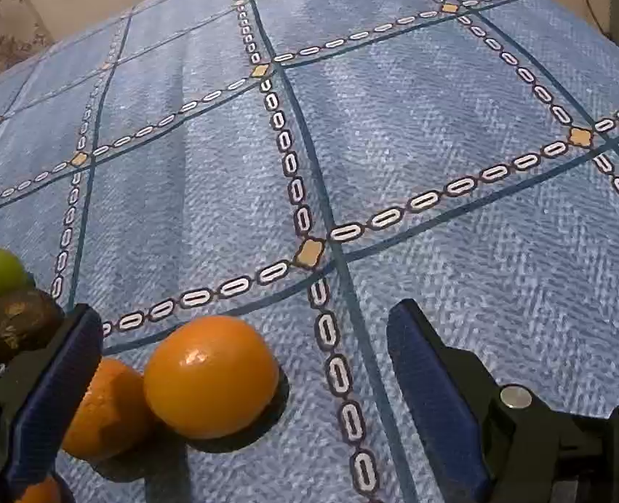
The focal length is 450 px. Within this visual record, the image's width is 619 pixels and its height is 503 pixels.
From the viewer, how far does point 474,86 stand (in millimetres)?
195

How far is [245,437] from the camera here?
13.5 cm

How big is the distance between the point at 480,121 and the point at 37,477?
19.8cm

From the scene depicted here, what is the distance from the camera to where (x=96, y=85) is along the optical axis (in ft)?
1.014

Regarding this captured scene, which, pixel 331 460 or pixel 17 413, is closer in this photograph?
pixel 17 413

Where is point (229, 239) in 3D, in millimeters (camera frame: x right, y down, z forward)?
(-33, -5, 184)

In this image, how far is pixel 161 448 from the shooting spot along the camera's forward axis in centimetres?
13.9

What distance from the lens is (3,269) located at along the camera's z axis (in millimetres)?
180

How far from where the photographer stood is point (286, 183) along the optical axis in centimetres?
19.1

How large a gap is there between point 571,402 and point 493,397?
5.3 centimetres

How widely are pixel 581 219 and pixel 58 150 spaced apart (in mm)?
304

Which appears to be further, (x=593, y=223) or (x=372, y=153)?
(x=372, y=153)

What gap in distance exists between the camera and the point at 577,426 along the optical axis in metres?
0.073

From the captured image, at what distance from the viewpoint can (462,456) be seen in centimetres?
7.4

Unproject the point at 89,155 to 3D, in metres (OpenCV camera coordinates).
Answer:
(-0.138, -0.058, 0.253)

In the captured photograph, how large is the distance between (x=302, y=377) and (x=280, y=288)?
3.6cm

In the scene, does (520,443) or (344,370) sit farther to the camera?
(344,370)
